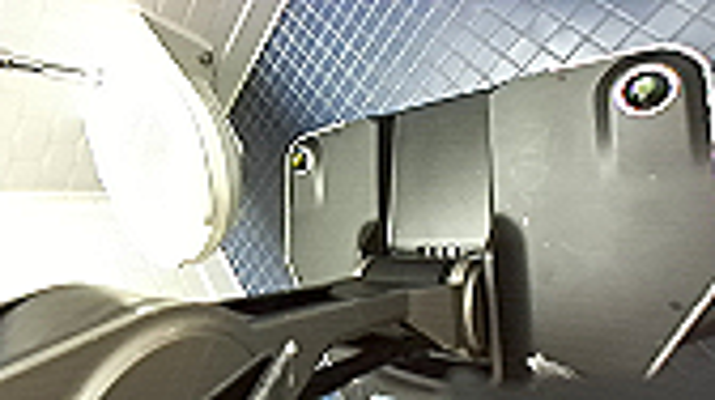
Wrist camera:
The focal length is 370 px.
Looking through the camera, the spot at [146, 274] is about 120.6 centimetres away.
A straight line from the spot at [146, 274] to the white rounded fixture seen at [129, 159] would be 46.9 centimetres long.
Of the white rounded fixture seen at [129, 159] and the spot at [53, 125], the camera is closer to the white rounded fixture seen at [129, 159].
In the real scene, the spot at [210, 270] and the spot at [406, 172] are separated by 98.5 centimetres, point to point.
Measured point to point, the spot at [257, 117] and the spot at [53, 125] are 57.9 centimetres apart.
